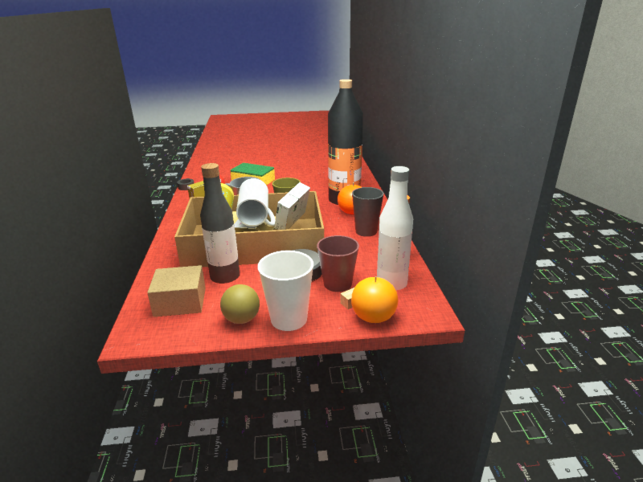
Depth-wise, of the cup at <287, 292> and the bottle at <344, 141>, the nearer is the cup.
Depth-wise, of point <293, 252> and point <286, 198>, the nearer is point <293, 252>.
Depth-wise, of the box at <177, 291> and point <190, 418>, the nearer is the box at <177, 291>.
